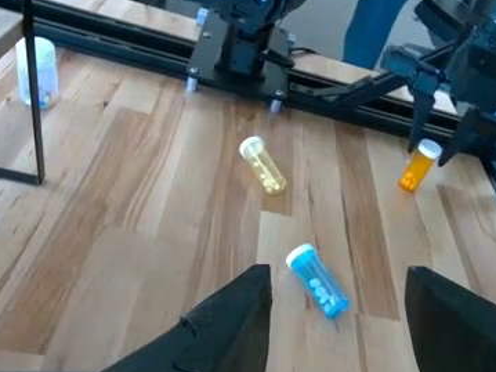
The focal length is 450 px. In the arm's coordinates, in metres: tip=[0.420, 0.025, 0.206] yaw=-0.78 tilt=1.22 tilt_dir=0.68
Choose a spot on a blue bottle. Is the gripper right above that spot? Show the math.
Blue bottle: pixel (317, 280)
Going straight down, the gripper lands: below the image
Gap right in the image ~ 0.058 m
Gap up in the image ~ 0.179 m
Image right, in the arm's axes = (cos(yaw), sin(yaw)) = (cos(-0.78), sin(-0.78)) = (0.711, -0.703)
Image up, in the arm's axes = (-sin(yaw), cos(yaw)) = (0.703, 0.711)
Move = gap right * image right + gap up * image up = 0.058 * (0.711, -0.703) + 0.179 * (0.703, 0.711) = (0.167, 0.086) m
Goal = tip + move = (0.420, 0.025) + (0.167, 0.086) = (0.587, 0.111) m
Distance to move = sqrt(0.167**2 + 0.086**2) = 0.188 m
Lined up (within 0.02 m)? 0.188 >= 0.02, so no
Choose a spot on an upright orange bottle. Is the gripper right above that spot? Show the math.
Upright orange bottle: pixel (416, 166)
Going straight down, the gripper lands: below the image
Gap right in the image ~ 0.173 m
Gap up in the image ~ 0.354 m
Image right, in the arm's axes = (cos(yaw), sin(yaw)) = (cos(-0.78), sin(-0.78)) = (0.711, -0.703)
Image up, in the arm's axes = (-sin(yaw), cos(yaw)) = (0.703, 0.711)
Move = gap right * image right + gap up * image up = 0.173 * (0.711, -0.703) + 0.354 * (0.703, 0.711) = (0.372, 0.130) m
Goal = tip + move = (0.420, 0.025) + (0.372, 0.130) = (0.792, 0.155) m
Distance to move = sqrt(0.372**2 + 0.130**2) = 0.394 m
Lined up (within 0.02 m)? 0.394 >= 0.02, so no
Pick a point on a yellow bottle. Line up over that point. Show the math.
Yellow bottle: pixel (263, 165)
Going straight down, the gripper lands: below the image
Gap right in the image ~ 0.000 m
Gap up in the image ~ 0.315 m
Image right, in the arm's axes = (cos(yaw), sin(yaw)) = (cos(-0.78), sin(-0.78)) = (0.711, -0.703)
Image up, in the arm's axes = (-sin(yaw), cos(yaw)) = (0.703, 0.711)
Move = gap right * image right + gap up * image up = 0.000 * (0.711, -0.703) + 0.315 * (0.703, 0.711) = (0.221, 0.224) m
Goal = tip + move = (0.420, 0.025) + (0.221, 0.224) = (0.641, 0.249) m
Distance to move = sqrt(0.221**2 + 0.224**2) = 0.315 m
Lined up before the move (within 0.02 m)? 0.315 >= 0.02, so no
